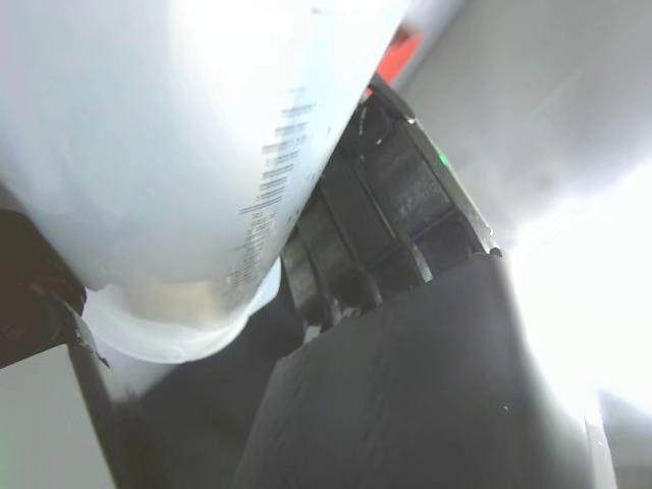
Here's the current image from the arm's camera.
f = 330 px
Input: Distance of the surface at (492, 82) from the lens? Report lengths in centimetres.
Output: 38.0 cm
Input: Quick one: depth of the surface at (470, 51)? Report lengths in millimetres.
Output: 369 mm
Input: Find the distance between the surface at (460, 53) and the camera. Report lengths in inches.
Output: 14.7 in
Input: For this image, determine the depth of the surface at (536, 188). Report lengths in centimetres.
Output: 43.2 cm
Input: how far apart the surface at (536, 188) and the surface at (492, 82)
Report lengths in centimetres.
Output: 14.5 cm
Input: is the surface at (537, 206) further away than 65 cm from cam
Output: No
